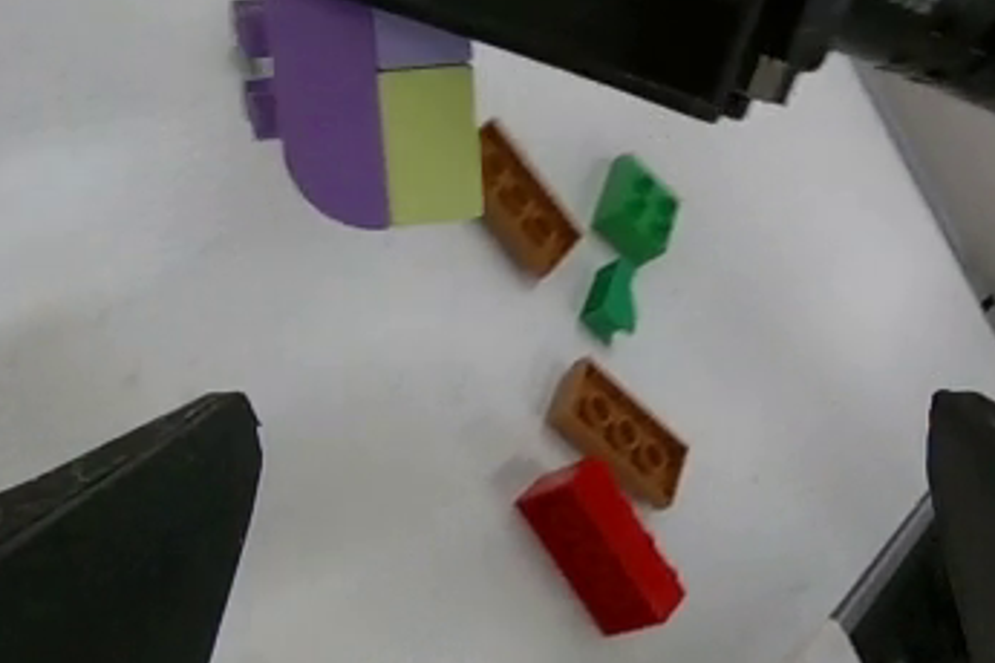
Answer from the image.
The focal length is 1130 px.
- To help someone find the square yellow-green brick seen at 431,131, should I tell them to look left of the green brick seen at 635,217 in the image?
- Yes
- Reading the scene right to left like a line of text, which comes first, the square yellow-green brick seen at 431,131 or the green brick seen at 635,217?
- The green brick
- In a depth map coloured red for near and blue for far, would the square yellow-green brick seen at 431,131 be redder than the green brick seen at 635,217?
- Yes
